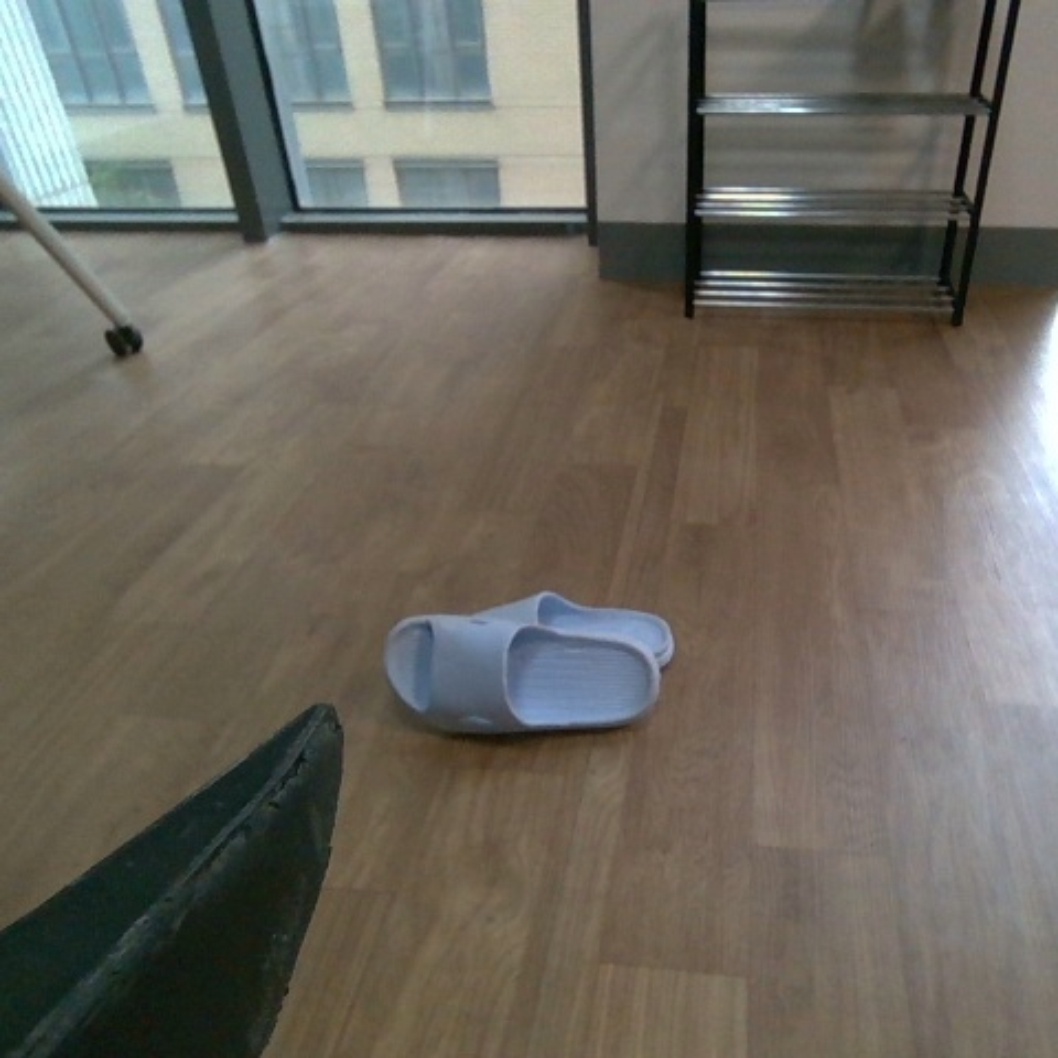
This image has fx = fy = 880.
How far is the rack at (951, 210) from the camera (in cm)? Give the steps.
True size ≈ 57.6 cm
Opposite edges: (688, 153), (990, 163)
Apparent size = √((990 - 688)² + (163 - 153)²) = 302 px
Depth = focal length · true size / apparent size = 880 · 57.6 / 302 = 167.8 cm
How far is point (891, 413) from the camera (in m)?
1.300
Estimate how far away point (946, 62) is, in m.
1.572
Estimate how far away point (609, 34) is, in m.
1.619
